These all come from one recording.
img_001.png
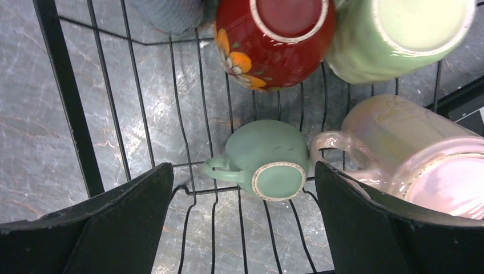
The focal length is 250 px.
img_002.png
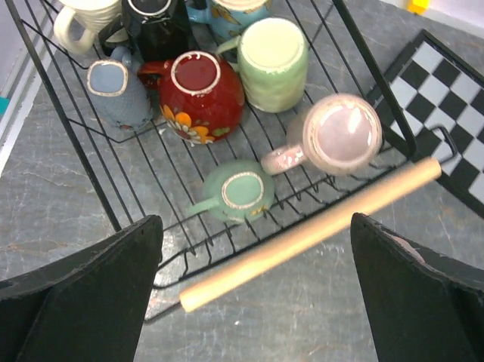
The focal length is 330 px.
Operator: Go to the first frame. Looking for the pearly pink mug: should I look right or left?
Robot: right
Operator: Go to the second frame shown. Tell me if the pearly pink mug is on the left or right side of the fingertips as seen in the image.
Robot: right
